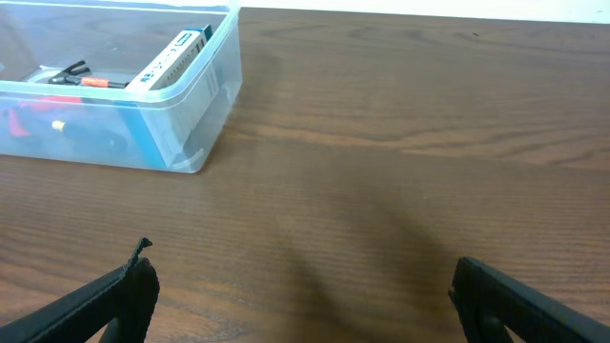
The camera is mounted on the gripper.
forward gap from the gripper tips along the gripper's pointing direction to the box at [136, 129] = 7 in
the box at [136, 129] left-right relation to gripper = left
